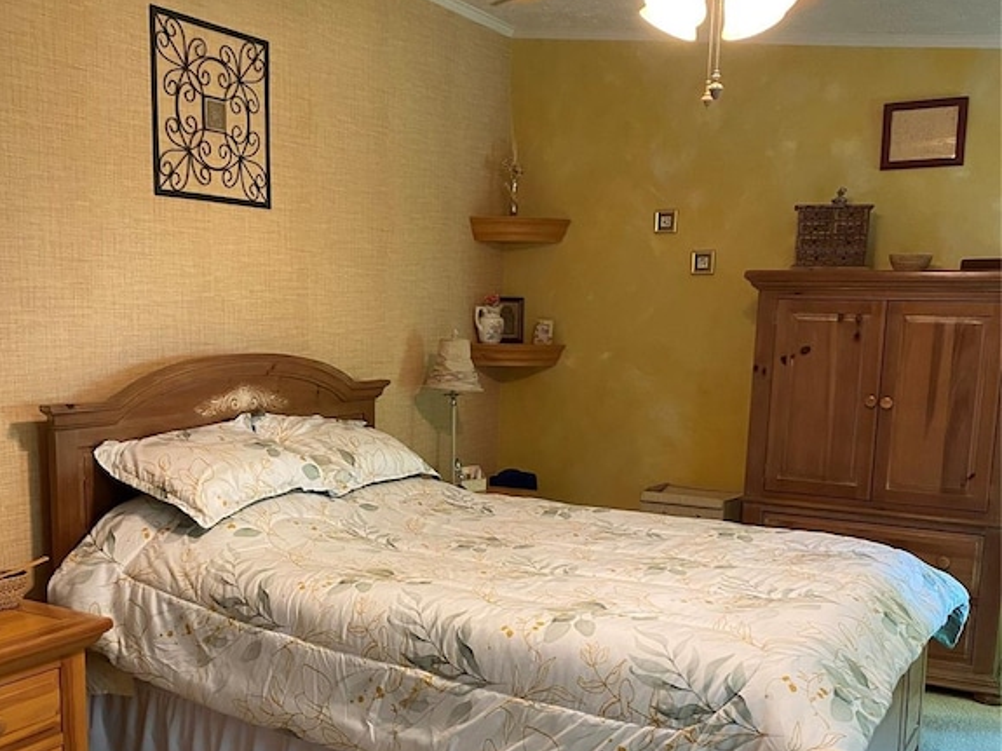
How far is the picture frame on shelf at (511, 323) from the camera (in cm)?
506.6
